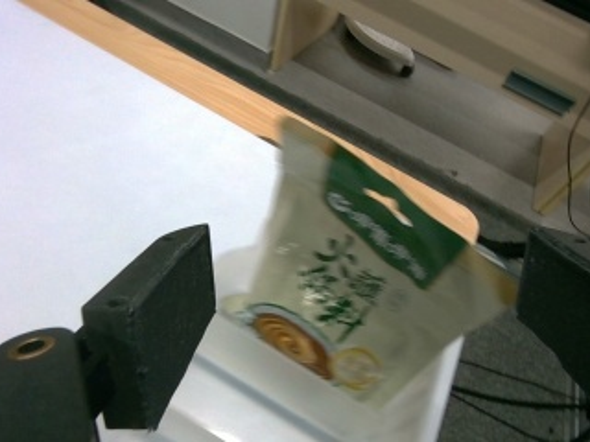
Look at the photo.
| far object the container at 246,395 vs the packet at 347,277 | container |
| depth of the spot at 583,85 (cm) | 109.9 |
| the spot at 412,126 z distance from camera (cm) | 156.7 |
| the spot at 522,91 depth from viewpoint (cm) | 119.5 |
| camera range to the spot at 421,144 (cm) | 150.8 |
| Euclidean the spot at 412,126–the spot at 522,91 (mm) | 447 |
